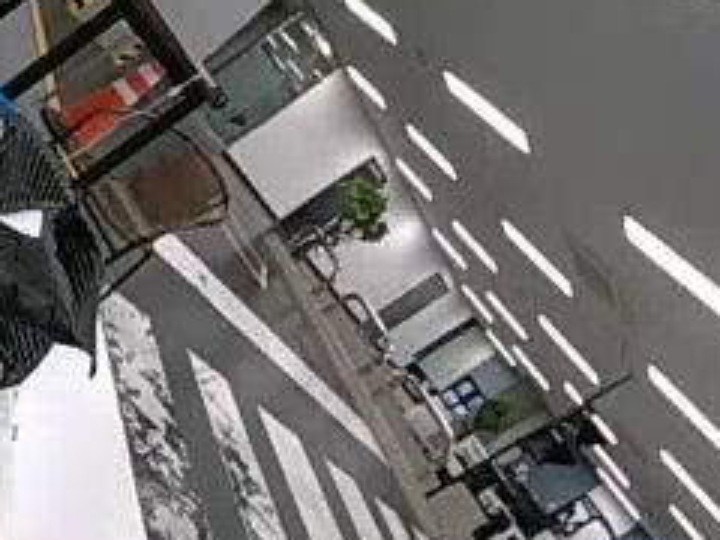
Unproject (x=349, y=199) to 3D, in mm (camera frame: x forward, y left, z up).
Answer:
(7026, 133, 760)

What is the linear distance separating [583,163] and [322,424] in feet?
9.09

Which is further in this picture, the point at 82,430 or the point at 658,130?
the point at 658,130

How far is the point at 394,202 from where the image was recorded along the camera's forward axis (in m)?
7.21

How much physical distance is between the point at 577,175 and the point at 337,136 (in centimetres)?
263.3

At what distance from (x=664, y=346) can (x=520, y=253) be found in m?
1.89

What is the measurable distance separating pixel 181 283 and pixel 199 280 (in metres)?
0.51

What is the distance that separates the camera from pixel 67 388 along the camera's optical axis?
1.752ft

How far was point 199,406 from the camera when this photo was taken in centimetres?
303.5

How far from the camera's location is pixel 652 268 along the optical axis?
4.96m

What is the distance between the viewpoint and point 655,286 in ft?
16.75

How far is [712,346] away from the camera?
4912mm

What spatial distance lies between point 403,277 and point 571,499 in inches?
138.55

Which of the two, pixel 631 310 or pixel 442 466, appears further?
pixel 442 466

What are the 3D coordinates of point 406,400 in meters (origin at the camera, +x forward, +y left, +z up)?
(7.456, -0.490, -1.454)

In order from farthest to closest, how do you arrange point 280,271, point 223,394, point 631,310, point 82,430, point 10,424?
point 280,271, point 631,310, point 223,394, point 82,430, point 10,424

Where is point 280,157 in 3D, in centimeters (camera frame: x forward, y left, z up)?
(670.5, 84.0, 117.2)

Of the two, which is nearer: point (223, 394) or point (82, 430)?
point (82, 430)

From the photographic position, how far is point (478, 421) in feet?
24.68

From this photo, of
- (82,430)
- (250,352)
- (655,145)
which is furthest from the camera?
(250,352)

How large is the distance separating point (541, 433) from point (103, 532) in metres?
6.90

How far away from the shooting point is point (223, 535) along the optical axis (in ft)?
8.03

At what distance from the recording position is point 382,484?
593.0 cm
